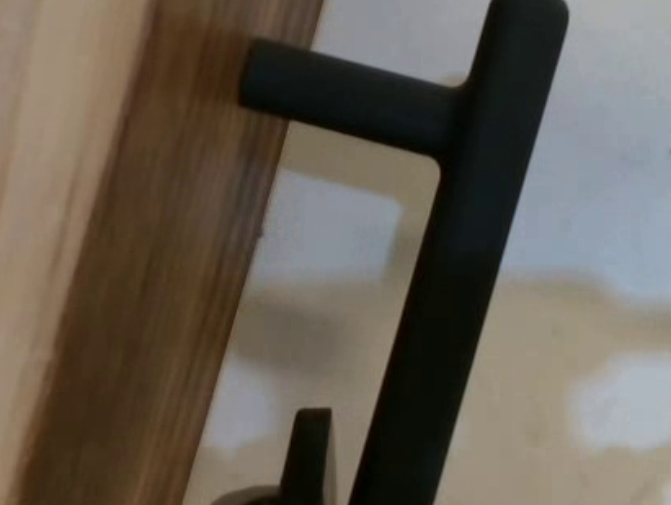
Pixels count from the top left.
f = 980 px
<question>Could you work out the distance between the black handle near x=459, y=249 and pixel x=351, y=371?</question>
<answer>8.7cm</answer>
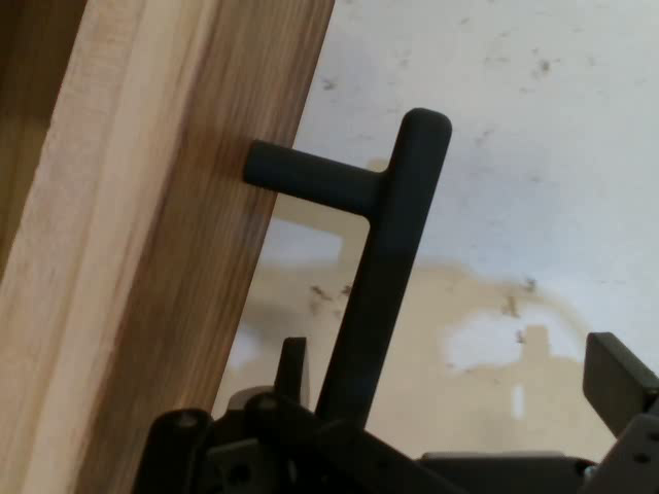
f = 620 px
<question>Could you work out the distance between pixel x=561, y=234 and pixel x=286, y=161?</question>
<answer>12.0cm</answer>
